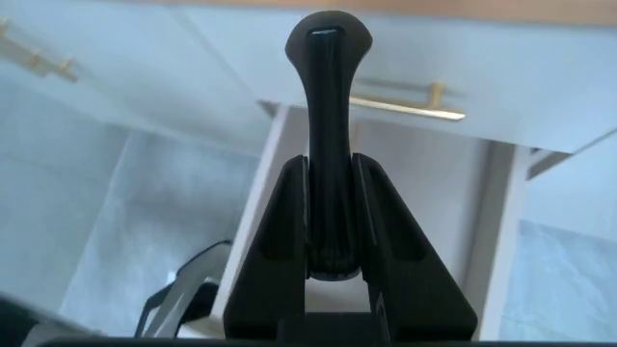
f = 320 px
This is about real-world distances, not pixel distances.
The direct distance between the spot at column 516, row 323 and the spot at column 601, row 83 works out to 27.8 inches.
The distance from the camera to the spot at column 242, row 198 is 39.5 inches.
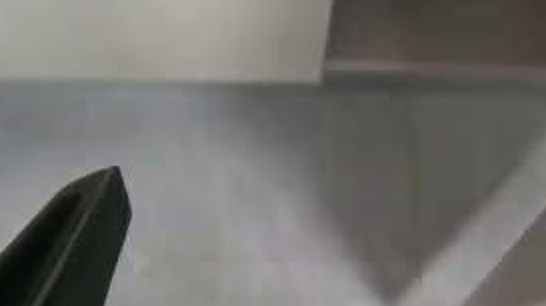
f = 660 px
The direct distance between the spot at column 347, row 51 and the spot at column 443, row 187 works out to 9.1 inches.
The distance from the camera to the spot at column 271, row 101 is 31.1 inches.
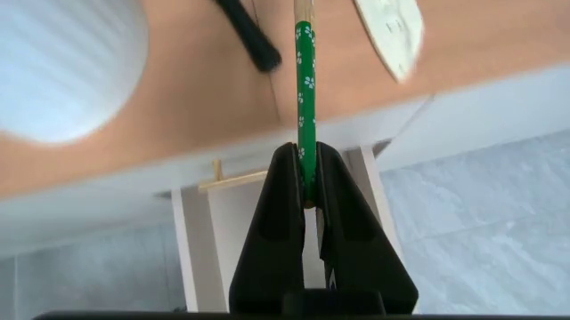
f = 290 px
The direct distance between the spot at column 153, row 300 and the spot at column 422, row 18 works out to 41.7 inches.
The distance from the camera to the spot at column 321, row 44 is 8.8 inches.
